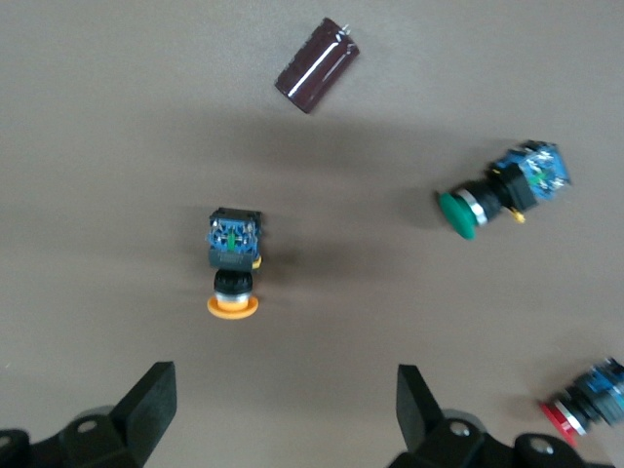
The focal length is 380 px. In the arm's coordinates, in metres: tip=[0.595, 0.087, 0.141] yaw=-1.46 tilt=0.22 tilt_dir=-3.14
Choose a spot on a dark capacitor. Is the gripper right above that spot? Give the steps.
Dark capacitor: pixel (317, 66)
Spot straight below the gripper: (302, 251)
Error right in the image ≈ 0.013 m
Error up in the image ≈ 0.132 m
Image right, in the arm's axes = (cos(yaw), sin(yaw)) = (cos(-1.46), sin(-1.46)) = (0.111, -0.994)
Image up, in the arm's axes = (-sin(yaw), cos(yaw)) = (0.994, 0.111)
Move = error right × image right + error up × image up = 0.013 × (0.111, -0.994) + 0.132 × (0.994, 0.111) = (0.133, 0.002) m
Target = tip + move = (0.595, 0.087) + (0.133, 0.002) = (0.728, 0.089) m
Distance to move = √(0.133² + 0.002²) = 0.133 m
Lined up (within 0.02 m)? 0.133 ≥ 0.02, so no
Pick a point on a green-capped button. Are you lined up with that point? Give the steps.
Green-capped button: pixel (497, 192)
Spot straight below the gripper: (302, 251)
Error right in the image ≈ 0.136 m
Error up in the image ≈ 0.052 m
Image right, in the arm's axes = (cos(yaw), sin(yaw)) = (cos(-1.46), sin(-1.46)) = (0.111, -0.994)
Image up, in the arm's axes = (-sin(yaw), cos(yaw)) = (0.994, 0.111)
Move = error right × image right + error up × image up = 0.136 × (0.111, -0.994) + 0.052 × (0.994, 0.111) = (0.067, -0.129) m
Target = tip + move = (0.595, 0.087) + (0.067, -0.129) = (0.662, -0.042) m
Distance to move = √(0.067² + (-0.129)²) = 0.145 m
Lined up (within 0.02 m)? 0.145 ≥ 0.02, so no
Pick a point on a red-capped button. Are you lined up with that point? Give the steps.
Red-capped button: pixel (583, 400)
Spot straight below the gripper: (302, 251)
Error right in the image ≈ 0.244 m
Error up in the image ≈ -0.137 m
Image right, in the arm's axes = (cos(yaw), sin(yaw)) = (cos(-1.46), sin(-1.46)) = (0.111, -0.994)
Image up, in the arm's axes = (-sin(yaw), cos(yaw)) = (0.994, 0.111)
Move = error right × image right + error up × image up = 0.244 × (0.111, -0.994) + (-0.137) × (0.994, 0.111) = (-0.109, -0.258) m
Target = tip + move = (0.595, 0.087) + (-0.109, -0.258) = (0.486, -0.171) m
Distance to move = √((-0.109)² + (-0.258)²) = 0.280 m
Lined up (within 0.02 m)? 0.280 ≥ 0.02, so no
